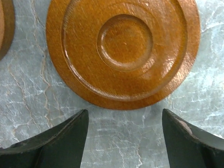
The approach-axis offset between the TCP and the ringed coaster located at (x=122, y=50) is 1.0 inches.
